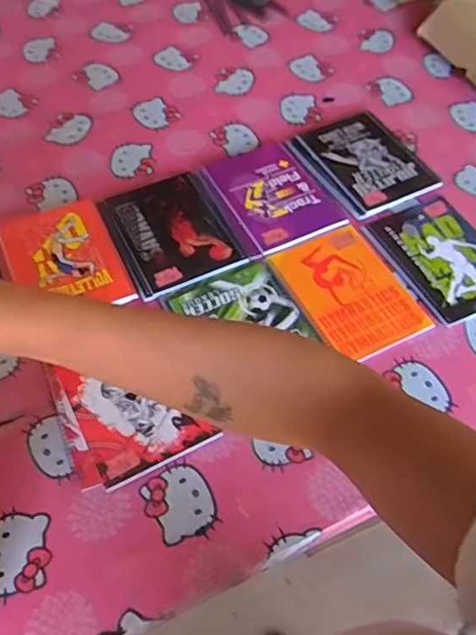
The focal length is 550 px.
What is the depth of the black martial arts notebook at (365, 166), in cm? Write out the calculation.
Endpoints: (289, 142), (441, 184)
Actual size ≈ 25.7 cm
Size in the image = √((441 - 289)² + (184 - 142)²) = 158 px
Depth = focal length × actual size / size in the image = 550 × 25.7 / 158 = 89.5 cm
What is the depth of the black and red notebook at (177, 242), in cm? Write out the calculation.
Endpoints: (98, 204), (256, 252)
Actual size ≈ 24.3 cm
Size in the image = √((256 - 98)² + (252 - 204)²) = 165 px
Depth = focal length × actual size / size in the image = 550 × 24.3 / 165 = 81.0 cm
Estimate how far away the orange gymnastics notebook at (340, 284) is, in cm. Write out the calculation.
Endpoints: (311, 238), (389, 347)
Actual size ≈ 18.4 cm
Size in the image = √((389 - 311)² + (347 - 238)²) = 134 px
Depth = focal length × actual size / size in the image = 550 × 18.4 / 134 = 75.5 cm
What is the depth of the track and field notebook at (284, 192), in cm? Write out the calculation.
Endpoints: (202, 169), (348, 223)
Actual size ≈ 24.2 cm
Size in the image = √((348 - 202)² + (223 - 169)²) = 156 px
Depth = focal length × actual size / size in the image = 550 × 24.2 / 156 = 85.3 cm
